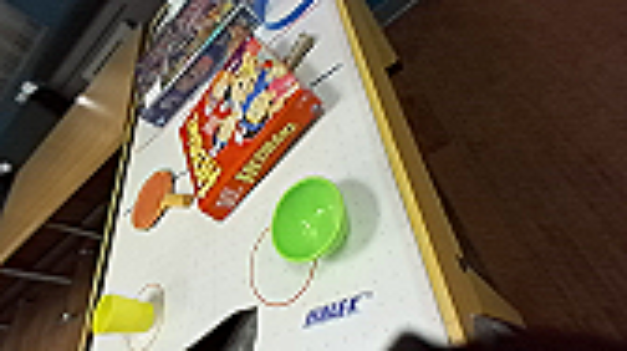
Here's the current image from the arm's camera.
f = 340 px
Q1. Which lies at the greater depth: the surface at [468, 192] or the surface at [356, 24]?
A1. surface at [468, 192]

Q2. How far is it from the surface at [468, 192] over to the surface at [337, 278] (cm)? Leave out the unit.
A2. 91.1

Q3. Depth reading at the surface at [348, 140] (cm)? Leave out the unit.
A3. 49.5

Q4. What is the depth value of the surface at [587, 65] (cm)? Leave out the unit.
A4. 109.8

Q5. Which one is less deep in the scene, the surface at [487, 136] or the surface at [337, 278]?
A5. surface at [337, 278]

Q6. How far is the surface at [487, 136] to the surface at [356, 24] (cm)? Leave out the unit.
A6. 84.7

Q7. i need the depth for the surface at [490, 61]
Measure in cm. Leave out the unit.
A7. 133.2

